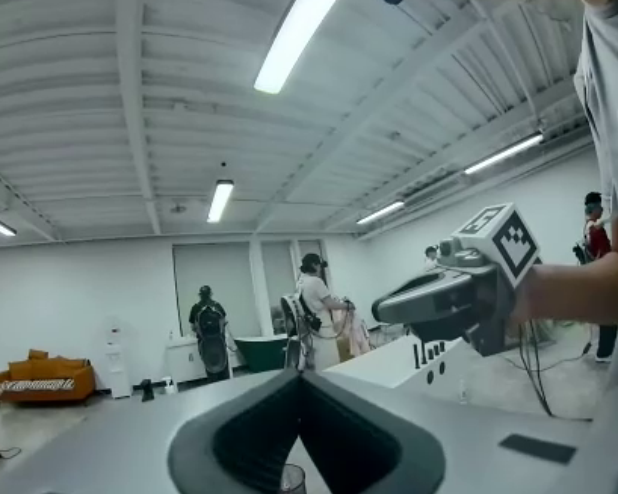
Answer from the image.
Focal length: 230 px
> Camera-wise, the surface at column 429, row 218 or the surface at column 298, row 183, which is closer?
The surface at column 298, row 183
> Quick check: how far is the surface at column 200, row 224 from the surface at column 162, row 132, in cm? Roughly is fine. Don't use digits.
Two hundred fifty-eight centimetres
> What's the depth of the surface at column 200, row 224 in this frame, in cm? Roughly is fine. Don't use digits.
Four hundred twenty centimetres
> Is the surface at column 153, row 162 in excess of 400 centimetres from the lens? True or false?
False
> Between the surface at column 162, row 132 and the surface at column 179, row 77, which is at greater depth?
The surface at column 162, row 132
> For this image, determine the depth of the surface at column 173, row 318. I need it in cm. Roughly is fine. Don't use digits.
Three hundred sixty-three centimetres
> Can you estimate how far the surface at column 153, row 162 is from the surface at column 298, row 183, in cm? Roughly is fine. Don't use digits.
One hundred eighty-six centimetres
